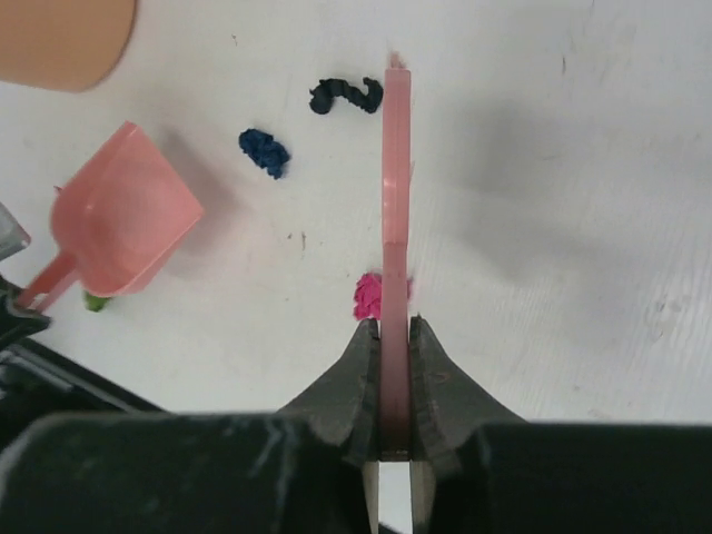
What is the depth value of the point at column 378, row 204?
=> 16.5in
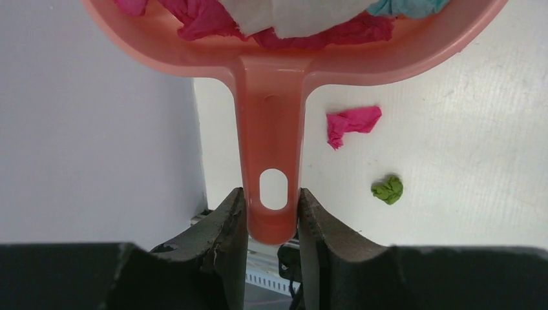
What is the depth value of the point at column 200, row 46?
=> 4.5in
